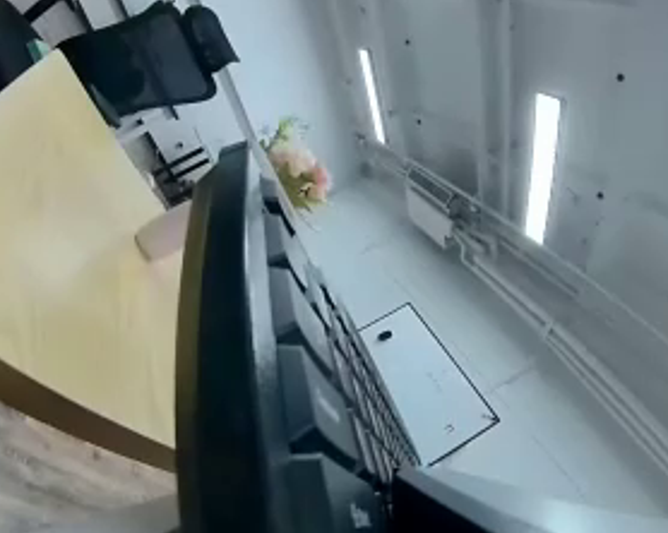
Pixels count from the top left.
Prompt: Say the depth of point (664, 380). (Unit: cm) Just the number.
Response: 254.8

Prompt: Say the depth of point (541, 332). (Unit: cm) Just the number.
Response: 315.3

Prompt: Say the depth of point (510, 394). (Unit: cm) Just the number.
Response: 327.3

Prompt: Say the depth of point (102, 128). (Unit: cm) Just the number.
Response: 59.4

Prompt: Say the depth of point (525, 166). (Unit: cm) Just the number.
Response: 354.7

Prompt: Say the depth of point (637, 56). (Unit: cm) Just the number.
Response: 201.7

